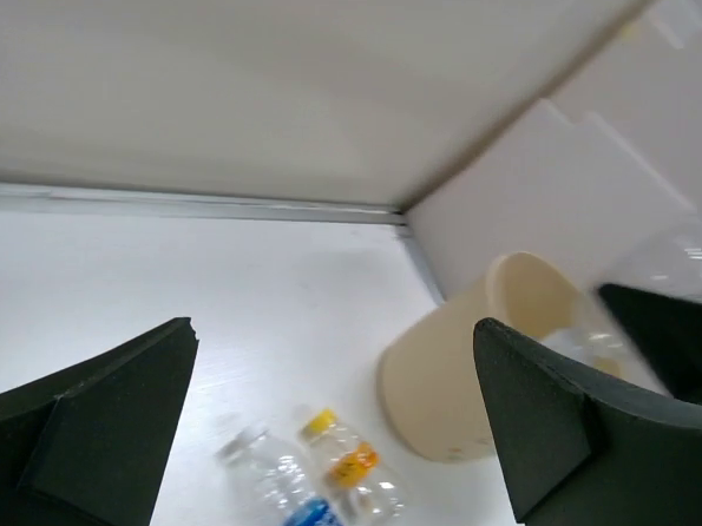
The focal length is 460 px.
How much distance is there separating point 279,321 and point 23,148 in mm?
353

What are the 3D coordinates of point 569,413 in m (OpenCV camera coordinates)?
(0.040, 0.028, 0.083)

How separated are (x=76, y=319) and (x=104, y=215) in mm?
144

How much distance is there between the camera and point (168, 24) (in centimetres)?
45.0

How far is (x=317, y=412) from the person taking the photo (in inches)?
22.94

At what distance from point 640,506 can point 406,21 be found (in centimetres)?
59.5

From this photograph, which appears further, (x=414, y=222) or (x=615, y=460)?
(x=414, y=222)

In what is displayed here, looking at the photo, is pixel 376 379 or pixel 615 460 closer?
pixel 615 460

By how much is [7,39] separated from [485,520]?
78.5 cm

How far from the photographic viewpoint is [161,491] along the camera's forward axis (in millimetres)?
435

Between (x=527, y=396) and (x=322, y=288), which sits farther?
(x=322, y=288)

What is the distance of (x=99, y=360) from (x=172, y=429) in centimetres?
3.7

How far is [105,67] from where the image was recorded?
0.462 metres

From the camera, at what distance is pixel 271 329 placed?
0.611 meters

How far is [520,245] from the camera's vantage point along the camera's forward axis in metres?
0.825

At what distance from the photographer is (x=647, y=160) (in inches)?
27.57

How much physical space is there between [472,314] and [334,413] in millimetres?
221

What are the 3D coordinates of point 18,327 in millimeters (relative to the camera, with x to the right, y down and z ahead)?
(-322, 62, 441)

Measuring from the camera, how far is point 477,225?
0.883 meters

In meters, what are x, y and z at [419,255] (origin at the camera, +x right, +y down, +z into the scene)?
(0.135, -0.015, 0.914)

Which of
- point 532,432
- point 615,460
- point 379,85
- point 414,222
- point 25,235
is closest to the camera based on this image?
point 615,460

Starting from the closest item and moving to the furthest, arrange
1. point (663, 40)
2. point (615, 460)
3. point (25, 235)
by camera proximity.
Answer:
point (615, 460) < point (25, 235) < point (663, 40)

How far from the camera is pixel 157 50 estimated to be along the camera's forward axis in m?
0.468
